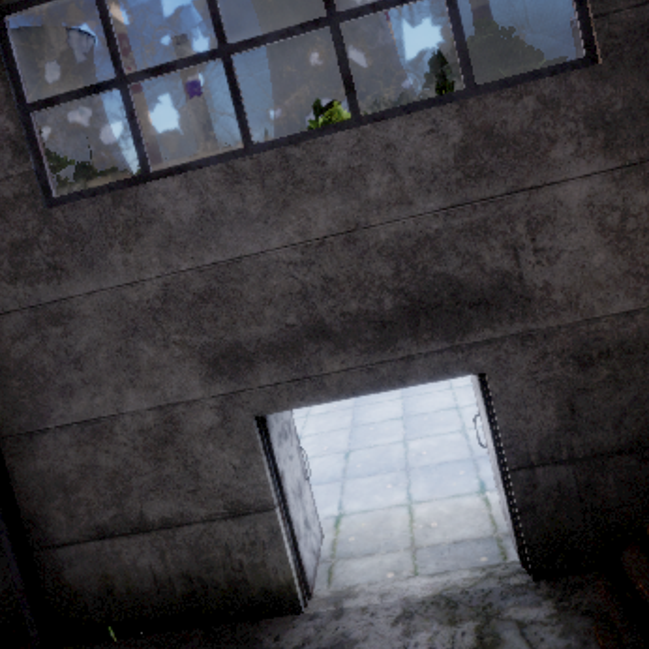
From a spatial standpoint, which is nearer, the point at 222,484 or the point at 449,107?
the point at 449,107

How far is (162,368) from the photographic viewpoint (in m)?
6.35

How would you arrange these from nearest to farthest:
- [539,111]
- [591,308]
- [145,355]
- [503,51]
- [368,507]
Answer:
[539,111], [591,308], [145,355], [368,507], [503,51]

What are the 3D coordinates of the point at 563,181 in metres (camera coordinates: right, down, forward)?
(2.21, -1.36, 5.49)

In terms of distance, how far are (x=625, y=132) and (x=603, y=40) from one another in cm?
85

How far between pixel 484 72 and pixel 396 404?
64.9 feet

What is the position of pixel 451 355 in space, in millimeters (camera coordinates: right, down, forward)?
(1233, 258, 6000)

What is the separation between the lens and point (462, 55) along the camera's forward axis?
536 centimetres

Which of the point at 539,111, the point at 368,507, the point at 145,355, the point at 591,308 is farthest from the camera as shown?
the point at 368,507

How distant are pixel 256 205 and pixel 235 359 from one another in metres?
1.60

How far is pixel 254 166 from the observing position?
5.74m

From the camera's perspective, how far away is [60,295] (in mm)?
6275

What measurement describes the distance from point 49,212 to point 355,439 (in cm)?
682

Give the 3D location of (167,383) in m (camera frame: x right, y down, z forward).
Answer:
(-1.65, 0.57, 6.38)

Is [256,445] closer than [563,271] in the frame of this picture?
No

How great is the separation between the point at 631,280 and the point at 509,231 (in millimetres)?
1198

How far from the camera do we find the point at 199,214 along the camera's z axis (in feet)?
19.4

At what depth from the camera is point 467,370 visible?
602 centimetres

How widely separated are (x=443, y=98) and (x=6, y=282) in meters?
4.89

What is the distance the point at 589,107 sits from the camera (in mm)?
5309

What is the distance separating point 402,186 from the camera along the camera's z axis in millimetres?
5647

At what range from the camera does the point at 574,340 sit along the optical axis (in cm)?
584
